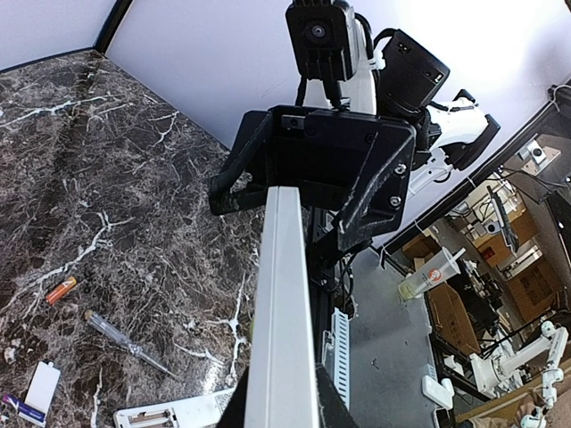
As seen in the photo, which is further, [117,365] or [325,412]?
[117,365]

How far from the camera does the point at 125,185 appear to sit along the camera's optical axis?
42.9cm

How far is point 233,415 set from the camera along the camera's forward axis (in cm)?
6.3

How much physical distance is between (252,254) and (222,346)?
191 millimetres

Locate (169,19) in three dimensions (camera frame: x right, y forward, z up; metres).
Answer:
(-0.270, 0.619, 0.486)

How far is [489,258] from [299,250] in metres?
5.773

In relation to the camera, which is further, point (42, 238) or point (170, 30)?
point (170, 30)

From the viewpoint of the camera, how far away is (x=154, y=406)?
0.811 feet

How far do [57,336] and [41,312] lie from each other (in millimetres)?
31

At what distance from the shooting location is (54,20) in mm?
424

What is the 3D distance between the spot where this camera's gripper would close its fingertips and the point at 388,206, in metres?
0.128

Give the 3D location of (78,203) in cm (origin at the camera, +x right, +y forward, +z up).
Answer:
(-26.9, 35.1, 1.5)

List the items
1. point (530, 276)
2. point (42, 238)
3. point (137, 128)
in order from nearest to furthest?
point (42, 238), point (137, 128), point (530, 276)

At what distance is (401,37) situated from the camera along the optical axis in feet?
0.670

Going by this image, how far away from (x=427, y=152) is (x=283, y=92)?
0.482 metres

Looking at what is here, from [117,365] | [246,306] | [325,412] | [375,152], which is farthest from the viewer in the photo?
[246,306]

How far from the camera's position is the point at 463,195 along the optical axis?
0.740 metres

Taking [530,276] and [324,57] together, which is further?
[530,276]

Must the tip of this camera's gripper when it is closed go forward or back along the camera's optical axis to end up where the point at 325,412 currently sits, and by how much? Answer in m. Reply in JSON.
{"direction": "back", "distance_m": 0.028}

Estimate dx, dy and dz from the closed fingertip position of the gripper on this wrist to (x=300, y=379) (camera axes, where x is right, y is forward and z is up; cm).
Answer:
(0.2, -3.1, 1.7)

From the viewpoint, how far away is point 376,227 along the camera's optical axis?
0.575 ft

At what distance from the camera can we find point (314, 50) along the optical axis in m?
0.165

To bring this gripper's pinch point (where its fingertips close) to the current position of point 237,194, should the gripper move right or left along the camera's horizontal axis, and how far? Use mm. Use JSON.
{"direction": "left", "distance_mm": 25}

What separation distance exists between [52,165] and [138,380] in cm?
31.2

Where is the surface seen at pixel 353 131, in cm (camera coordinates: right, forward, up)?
(4.7, 18.2, 5.2)

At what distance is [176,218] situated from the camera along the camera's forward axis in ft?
1.521

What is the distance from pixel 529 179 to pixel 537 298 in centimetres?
508.5
